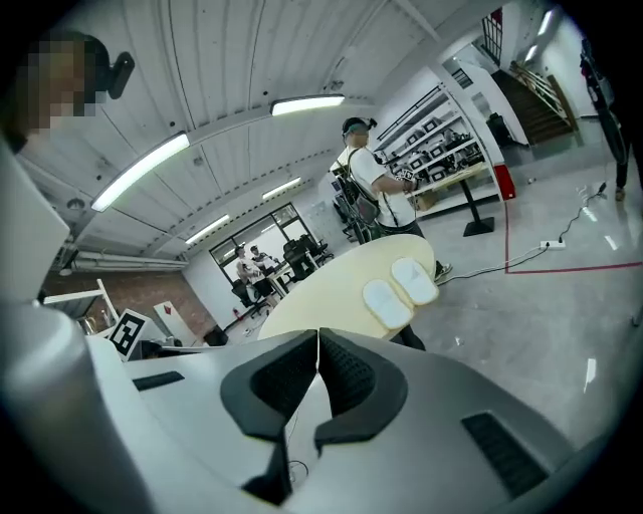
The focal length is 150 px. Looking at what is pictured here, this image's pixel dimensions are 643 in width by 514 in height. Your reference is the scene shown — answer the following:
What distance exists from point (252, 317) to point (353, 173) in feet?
14.91

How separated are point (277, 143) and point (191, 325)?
4.89 metres

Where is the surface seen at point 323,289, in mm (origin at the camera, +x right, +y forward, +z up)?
(31, 863, -195)

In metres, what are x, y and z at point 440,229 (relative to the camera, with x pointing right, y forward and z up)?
(2.136, 2.197, 0.462)

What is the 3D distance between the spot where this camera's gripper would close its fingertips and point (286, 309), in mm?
877

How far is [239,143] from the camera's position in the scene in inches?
80.12

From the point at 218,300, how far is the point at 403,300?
5.93 metres

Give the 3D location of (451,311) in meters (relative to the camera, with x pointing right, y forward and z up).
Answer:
(1.081, 0.949, -0.451)

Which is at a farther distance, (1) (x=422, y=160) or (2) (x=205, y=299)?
(2) (x=205, y=299)

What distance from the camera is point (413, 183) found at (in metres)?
0.95

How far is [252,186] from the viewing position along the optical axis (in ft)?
11.41

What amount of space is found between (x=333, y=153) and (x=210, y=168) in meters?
3.79

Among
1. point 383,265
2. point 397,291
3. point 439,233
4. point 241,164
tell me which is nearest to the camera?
point 397,291

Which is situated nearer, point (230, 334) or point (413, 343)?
point (413, 343)

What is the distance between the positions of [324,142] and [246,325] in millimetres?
5628

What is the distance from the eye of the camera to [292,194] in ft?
18.51

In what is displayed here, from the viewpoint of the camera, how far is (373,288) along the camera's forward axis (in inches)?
20.46

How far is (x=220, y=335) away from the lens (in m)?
3.48

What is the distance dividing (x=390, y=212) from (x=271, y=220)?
508.6cm

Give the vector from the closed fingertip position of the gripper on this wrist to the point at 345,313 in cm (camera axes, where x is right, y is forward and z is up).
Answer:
(10.7, 41.8, -15.6)

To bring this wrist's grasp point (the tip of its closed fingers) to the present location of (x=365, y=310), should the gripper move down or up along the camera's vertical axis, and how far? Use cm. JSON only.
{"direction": "down", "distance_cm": 12.6}

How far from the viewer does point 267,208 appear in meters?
5.39

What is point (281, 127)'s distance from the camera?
2281mm

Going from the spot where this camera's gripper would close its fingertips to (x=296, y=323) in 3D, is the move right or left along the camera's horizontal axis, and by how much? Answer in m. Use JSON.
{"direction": "left", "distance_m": 0.089}

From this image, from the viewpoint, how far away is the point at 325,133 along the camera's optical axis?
318.6 cm

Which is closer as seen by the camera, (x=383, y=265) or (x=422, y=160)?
(x=383, y=265)

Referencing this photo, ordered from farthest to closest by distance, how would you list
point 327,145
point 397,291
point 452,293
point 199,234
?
point 327,145
point 199,234
point 452,293
point 397,291
